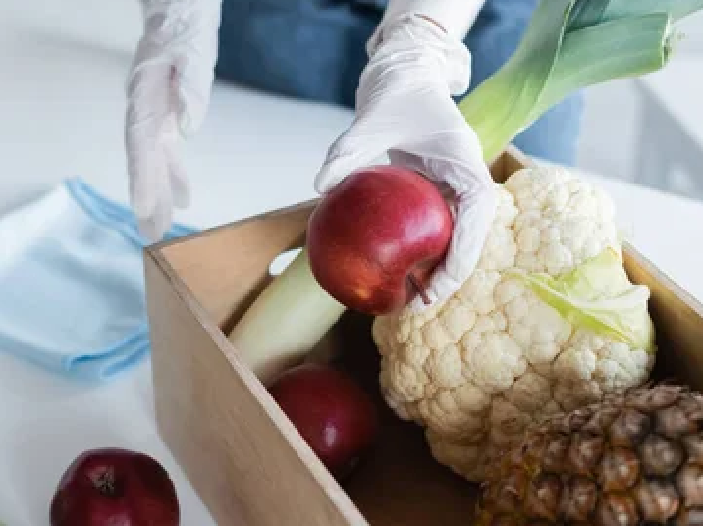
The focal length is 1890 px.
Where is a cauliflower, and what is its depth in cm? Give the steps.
Position in the image: (523, 324)
Edge pixels: (429, 442), (613, 210)
Apparent span = sqrt((613 - 429)^2 + (442 - 210)^2) = 296 px
Physical span: about 16.5 cm
Distance = focal length * physical span / apparent span = 1890 * 16.5 / 296 = 105.4 cm
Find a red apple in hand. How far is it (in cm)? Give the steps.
Position in the image: (378, 238)
Edge pixels: (332, 297), (425, 177)
Apparent span = sqrt((425 - 332)^2 + (297 - 177)^2) = 152 px
Physical span: about 8.3 cm
Distance = focal length * physical span / apparent span = 1890 * 8.3 / 152 = 103.2 cm
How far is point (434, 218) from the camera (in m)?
1.04
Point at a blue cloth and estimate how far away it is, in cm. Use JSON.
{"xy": [52, 283], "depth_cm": 130.1}
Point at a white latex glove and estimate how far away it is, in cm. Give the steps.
Position in the image: (421, 134)
Edge pixels: (393, 20), (460, 283)
Apparent span = sqrt((460 - 393)^2 + (283 - 20)^2) = 271 px
Physical span: about 15.6 cm
Distance = focal length * physical span / apparent span = 1890 * 15.6 / 271 = 108.8 cm
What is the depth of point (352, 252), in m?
1.03
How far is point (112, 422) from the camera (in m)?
1.18
